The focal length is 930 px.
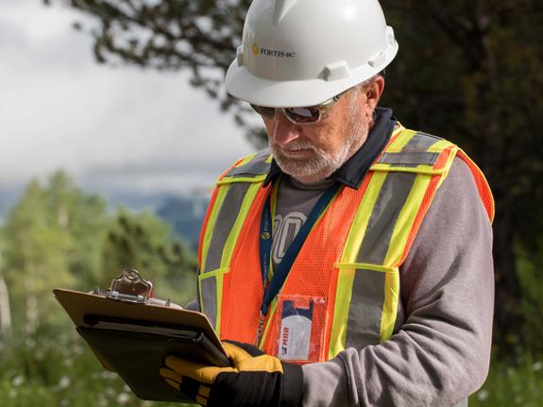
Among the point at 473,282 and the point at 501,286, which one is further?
the point at 501,286

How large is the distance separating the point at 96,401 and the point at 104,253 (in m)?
39.4

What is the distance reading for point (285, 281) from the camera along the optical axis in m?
2.40

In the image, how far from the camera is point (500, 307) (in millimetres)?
7448

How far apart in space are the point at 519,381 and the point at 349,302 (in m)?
4.26

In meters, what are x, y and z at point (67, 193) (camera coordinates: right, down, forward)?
(-13.97, -0.71, 63.54)

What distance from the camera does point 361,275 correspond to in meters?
2.31

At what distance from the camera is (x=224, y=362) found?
220 centimetres

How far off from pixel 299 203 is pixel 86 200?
6659 centimetres

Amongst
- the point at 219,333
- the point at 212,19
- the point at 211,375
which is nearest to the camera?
the point at 211,375

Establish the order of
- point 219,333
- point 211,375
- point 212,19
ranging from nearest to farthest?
point 211,375, point 219,333, point 212,19

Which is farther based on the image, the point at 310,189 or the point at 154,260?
the point at 154,260

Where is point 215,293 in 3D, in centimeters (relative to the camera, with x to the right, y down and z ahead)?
(-16, 26, 264)

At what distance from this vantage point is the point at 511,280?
7585 mm

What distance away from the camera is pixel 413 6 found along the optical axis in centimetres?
695

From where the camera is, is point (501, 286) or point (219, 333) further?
point (501, 286)

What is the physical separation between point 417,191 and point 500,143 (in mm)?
4852

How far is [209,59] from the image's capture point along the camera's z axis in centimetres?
757

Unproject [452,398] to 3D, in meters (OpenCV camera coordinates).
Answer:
(0.44, 0.48, 2.27)

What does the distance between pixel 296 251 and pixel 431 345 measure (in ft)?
1.42

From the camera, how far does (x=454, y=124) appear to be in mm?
7201

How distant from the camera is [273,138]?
8.04ft

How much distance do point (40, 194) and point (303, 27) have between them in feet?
196
